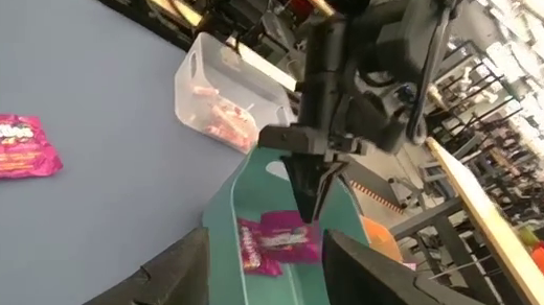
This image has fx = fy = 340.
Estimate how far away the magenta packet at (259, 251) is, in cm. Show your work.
Real span ≈ 7.3 cm
Endpoints: (255, 222), (263, 274)
Span in the image = √((263 − 255)² + (274 − 222)²) = 53 px
Depth = focal length × real span / span in the image = 340 × 7.3 / 53 = 46.8 cm
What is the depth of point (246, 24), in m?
0.596
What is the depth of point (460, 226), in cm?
262.1
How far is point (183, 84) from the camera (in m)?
0.513
